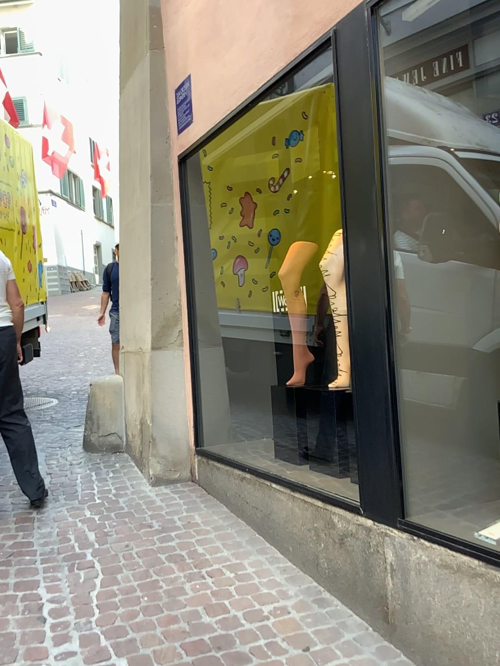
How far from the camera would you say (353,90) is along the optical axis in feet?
8.04

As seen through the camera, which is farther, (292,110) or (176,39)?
(176,39)

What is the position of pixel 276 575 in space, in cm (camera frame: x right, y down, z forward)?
(11, 104, 294)

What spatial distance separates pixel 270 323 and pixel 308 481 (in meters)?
1.45

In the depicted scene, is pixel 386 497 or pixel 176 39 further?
pixel 176 39

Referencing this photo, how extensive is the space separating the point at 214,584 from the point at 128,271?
2273mm

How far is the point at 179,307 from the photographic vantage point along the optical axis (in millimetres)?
4193

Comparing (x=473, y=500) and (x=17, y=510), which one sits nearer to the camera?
(x=473, y=500)

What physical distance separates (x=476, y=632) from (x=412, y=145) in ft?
5.27

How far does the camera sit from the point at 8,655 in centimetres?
236

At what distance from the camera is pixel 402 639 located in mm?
2376

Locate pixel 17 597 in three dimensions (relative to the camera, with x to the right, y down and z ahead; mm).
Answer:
(-942, 1075, 2759)

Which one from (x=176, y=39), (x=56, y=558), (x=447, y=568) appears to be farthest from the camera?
(x=176, y=39)

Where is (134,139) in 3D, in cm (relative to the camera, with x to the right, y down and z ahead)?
(-73, -122, 430)

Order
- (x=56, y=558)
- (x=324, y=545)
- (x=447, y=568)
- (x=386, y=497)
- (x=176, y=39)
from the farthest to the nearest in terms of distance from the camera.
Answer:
(x=176, y=39)
(x=56, y=558)
(x=324, y=545)
(x=386, y=497)
(x=447, y=568)

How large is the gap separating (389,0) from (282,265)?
150 cm

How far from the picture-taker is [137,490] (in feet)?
13.1

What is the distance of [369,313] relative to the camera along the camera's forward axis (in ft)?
7.85

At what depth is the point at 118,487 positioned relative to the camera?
13.3 feet

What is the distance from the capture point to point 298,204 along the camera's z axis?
397 cm

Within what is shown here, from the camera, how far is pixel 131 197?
14.4 ft

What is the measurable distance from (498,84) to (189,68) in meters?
1.96

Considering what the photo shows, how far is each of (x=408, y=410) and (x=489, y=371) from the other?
1.38ft
